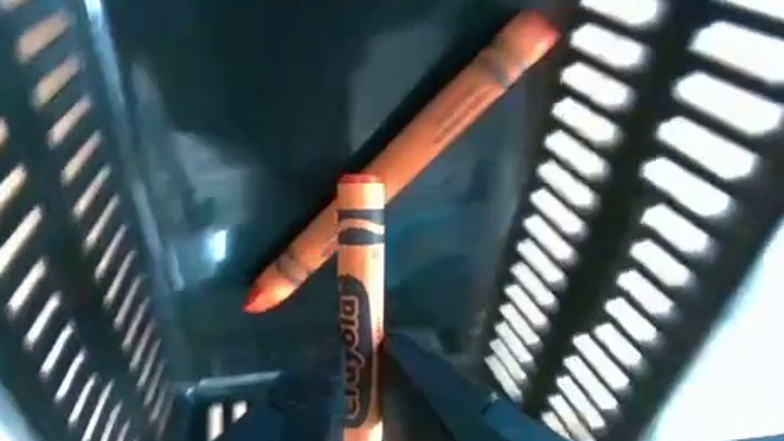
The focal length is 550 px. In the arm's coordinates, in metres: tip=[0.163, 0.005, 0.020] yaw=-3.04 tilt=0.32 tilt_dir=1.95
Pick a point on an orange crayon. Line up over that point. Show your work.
Orange crayon: at (357, 293)
Going straight down, the gripper lands at: (349, 257)
Gap right in the picture ~ -0.003 m
Gap up in the picture ~ 0.014 m (measured in the arm's xy plane; from this camera angle, the point appears below the landing spot)
Picture right, in the arm's axes = (cos(yaw), sin(yaw)) = (cos(-3.04), sin(-3.04)) = (-0.995, -0.101)
Picture up, in the arm's axes = (-sin(yaw), cos(yaw)) = (0.101, -0.995)
Move = gap right * picture right + gap up * picture up = -0.003 * (-0.995, -0.101) + 0.014 * (0.101, -0.995) = (0.004, -0.014) m
Goal = tip + move = (0.163, 0.005) + (0.004, -0.014) = (0.167, -0.009) m
Distance to move = sqrt(0.004**2 + (-0.014)**2) = 0.015 m
Lined up before the move (within 0.02 m)? 0.015 < 0.02, so yes
